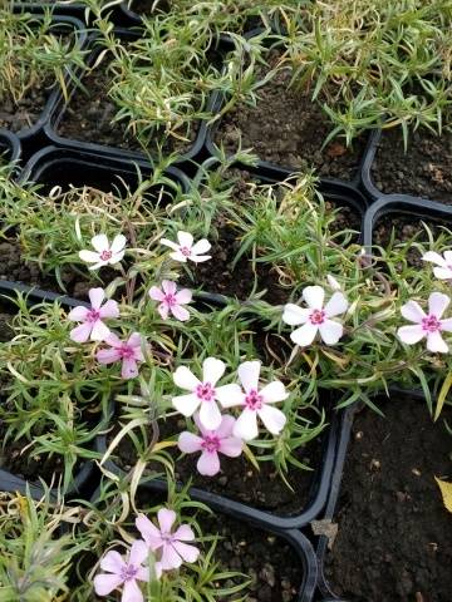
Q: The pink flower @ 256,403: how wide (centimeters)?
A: It measures about 2.1 centimetres.
